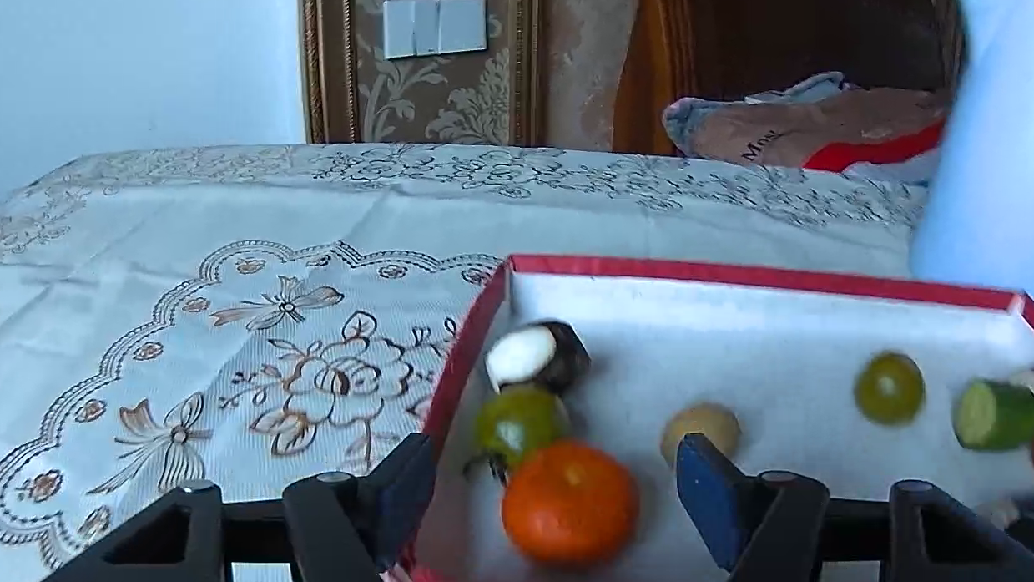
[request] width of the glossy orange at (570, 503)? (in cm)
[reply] That'd be about 4.2cm.
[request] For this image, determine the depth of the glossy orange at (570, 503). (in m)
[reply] Close to 0.181m.
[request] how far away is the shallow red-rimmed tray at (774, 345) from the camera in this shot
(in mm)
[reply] Looks like 306mm.
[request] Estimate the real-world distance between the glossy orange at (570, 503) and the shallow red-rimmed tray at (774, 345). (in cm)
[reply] Roughly 16.8cm.
